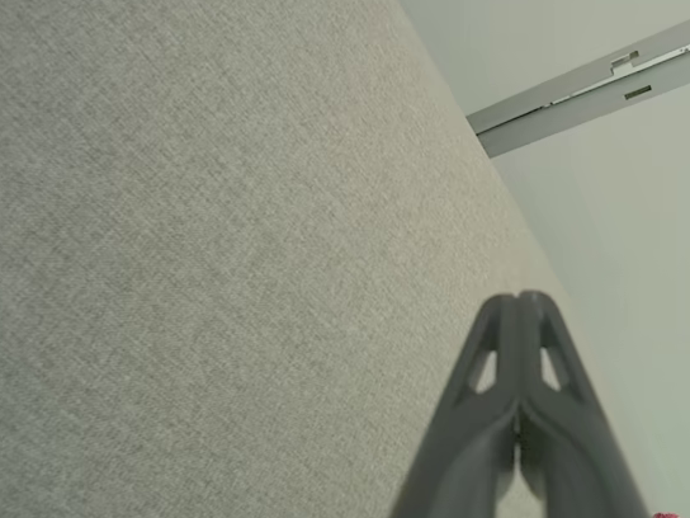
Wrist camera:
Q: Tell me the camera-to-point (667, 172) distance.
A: 79 centimetres
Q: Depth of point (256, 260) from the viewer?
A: 25 centimetres
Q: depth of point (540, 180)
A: 86 centimetres
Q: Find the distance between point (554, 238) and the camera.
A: 91 centimetres
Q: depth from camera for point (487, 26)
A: 74 centimetres
